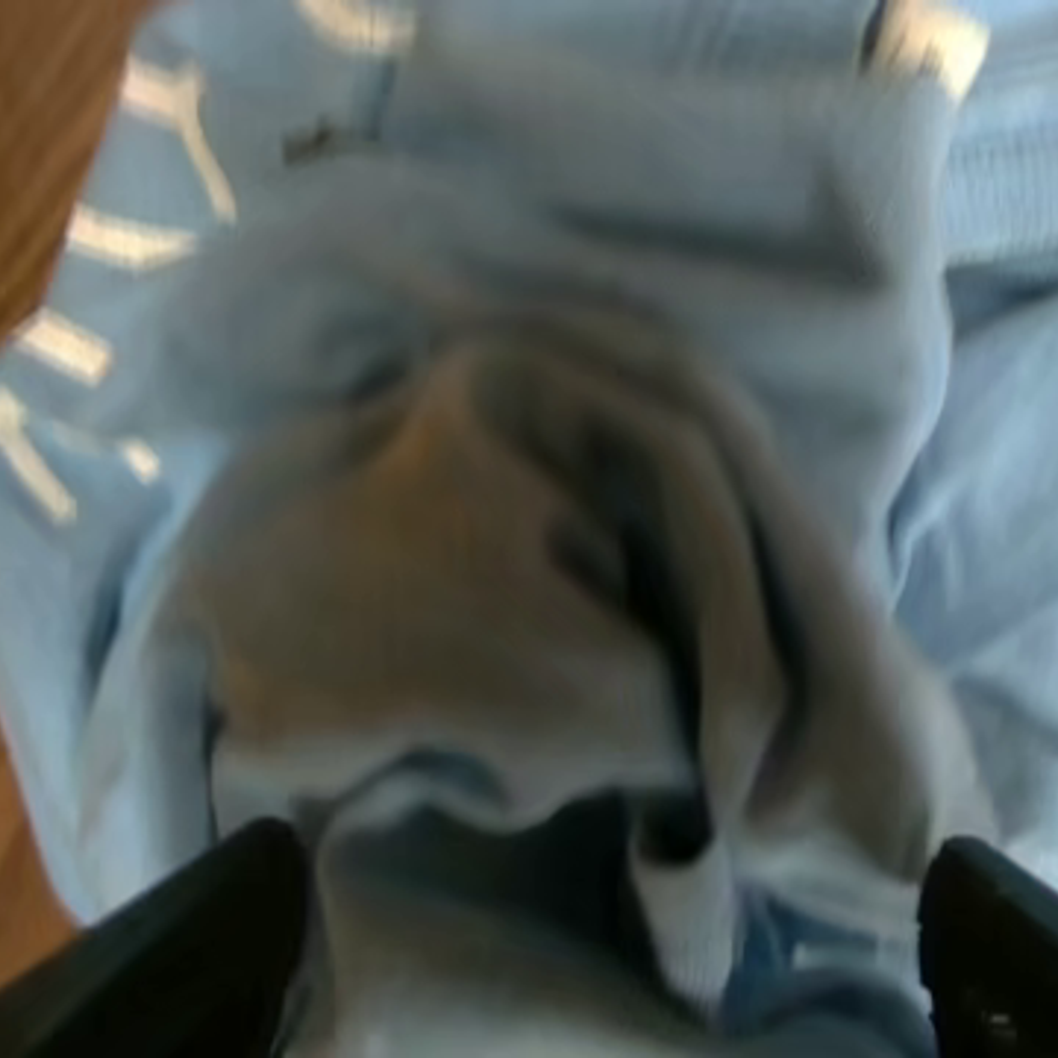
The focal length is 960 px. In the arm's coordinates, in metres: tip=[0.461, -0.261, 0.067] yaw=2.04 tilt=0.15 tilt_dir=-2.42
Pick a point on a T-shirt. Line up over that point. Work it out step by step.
T-shirt: pixel (562, 592)
Going straight down, the gripper lands at: (614, 813)
Offset right in the picture ~ -0.006 m
Offset up in the picture ~ 0.026 m
Picture right, in the arm's axes = (cos(yaw), sin(yaw)) = (cos(2.04), sin(2.04)) = (-0.452, 0.892)
Picture up, in the arm's axes = (-sin(yaw), cos(yaw)) = (-0.892, -0.452)
Move = offset right * picture right + offset up * picture up = -0.006 * (-0.452, 0.892) + 0.026 * (-0.892, -0.452) = (-0.020, -0.017) m
New position = tip + move = (0.461, -0.261) + (-0.020, -0.017) = (0.441, -0.278) m
Length of the move = sqrt((-0.020)**2 + (-0.017)**2) = 0.026 m
Lined up already (within 0.02 m)? 0.026 >= 0.02, so no
